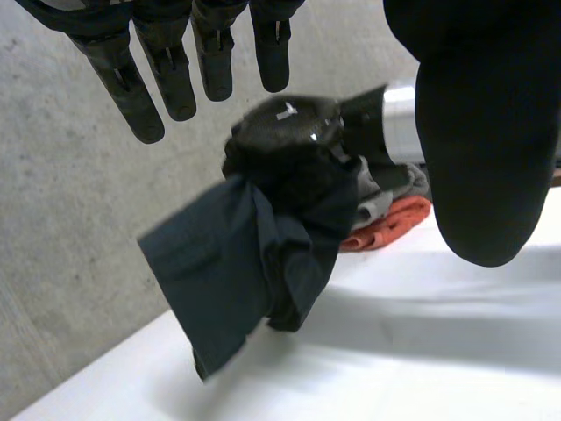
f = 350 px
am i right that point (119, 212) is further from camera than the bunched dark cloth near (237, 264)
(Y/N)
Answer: Y.
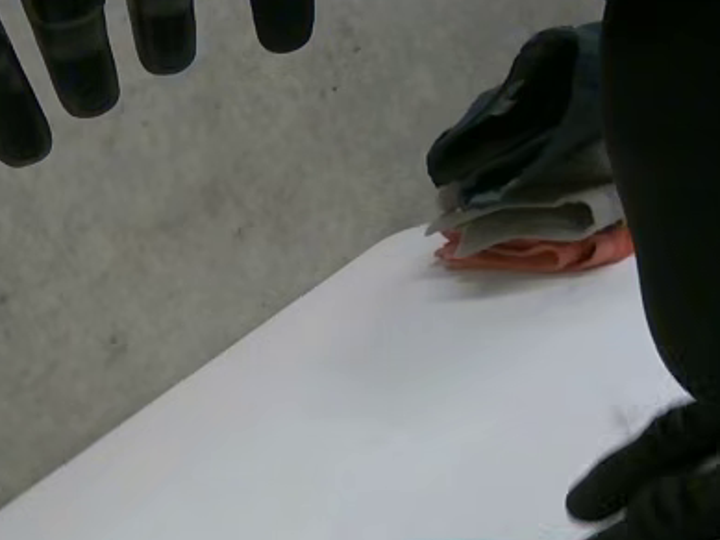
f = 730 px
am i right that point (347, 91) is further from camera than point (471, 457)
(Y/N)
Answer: Y.
